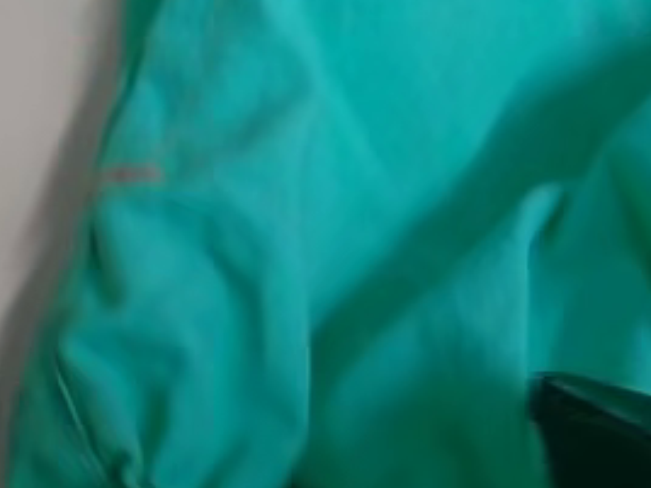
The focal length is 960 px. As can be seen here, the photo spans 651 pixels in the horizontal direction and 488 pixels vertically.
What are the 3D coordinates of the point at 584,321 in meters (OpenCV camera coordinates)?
(0.031, 0.009, 0.118)

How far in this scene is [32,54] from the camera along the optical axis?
4.54 inches

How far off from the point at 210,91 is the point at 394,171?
2.7cm

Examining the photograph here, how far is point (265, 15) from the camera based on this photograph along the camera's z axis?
11.5 cm

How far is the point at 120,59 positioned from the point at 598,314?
0.066 m

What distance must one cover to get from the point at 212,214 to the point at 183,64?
2.3 cm

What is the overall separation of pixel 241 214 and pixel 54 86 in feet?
0.107

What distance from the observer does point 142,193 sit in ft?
0.333

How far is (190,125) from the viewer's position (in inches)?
4.23

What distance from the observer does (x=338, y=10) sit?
5.00 inches

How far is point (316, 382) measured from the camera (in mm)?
104

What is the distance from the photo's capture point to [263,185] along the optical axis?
0.102m

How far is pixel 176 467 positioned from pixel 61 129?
0.046m

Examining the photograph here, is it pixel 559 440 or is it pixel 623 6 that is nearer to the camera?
pixel 559 440

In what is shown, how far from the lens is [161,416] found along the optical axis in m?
0.089

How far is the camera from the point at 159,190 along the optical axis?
10.1 cm

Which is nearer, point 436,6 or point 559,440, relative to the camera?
point 559,440

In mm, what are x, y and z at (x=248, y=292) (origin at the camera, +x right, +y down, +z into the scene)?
(-8, 5, 97)

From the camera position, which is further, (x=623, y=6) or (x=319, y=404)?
(x=623, y=6)

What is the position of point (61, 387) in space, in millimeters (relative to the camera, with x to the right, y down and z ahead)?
(-25, 14, 89)
